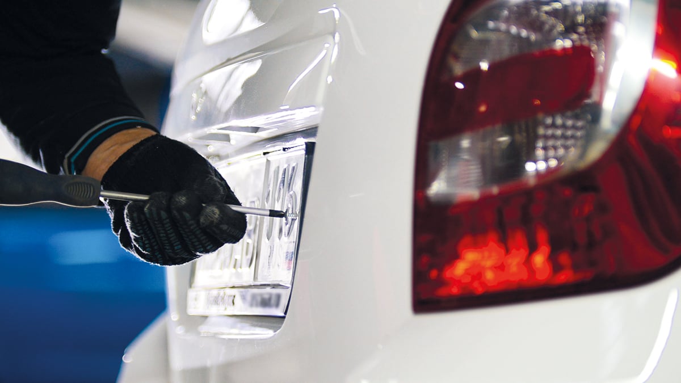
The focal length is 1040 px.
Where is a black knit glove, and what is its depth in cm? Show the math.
Pixel: (171, 203)
Opposite edges: (113, 163), (234, 243)
Span in pixels = √((234 - 113)² + (243 - 163)²) = 145 px
Physical span ≈ 11.3 cm
Depth = focal length · physical span / span in pixels = 1040 · 11.3 / 145 = 81.0 cm
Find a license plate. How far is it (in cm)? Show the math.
Pixel: (262, 241)
Opposite edges: (228, 314), (293, 147)
Span in pixels = √((293 - 228)² + (314 - 147)²) = 179 px
Physical span ≈ 13.9 cm
Depth = focal length · physical span / span in pixels = 1040 · 13.9 / 179 = 80.8 cm
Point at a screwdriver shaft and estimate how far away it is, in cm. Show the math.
Pixel: (234, 207)
Opposite edges: (99, 193), (285, 214)
Span in pixels = √((285 - 99)² + (214 - 193)²) = 187 px
Physical span ≈ 13.8 cm
Depth = focal length · physical span / span in pixels = 1040 · 13.8 / 187 = 76.7 cm
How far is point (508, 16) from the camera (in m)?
0.62
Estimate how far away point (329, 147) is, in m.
0.67
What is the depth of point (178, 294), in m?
0.94
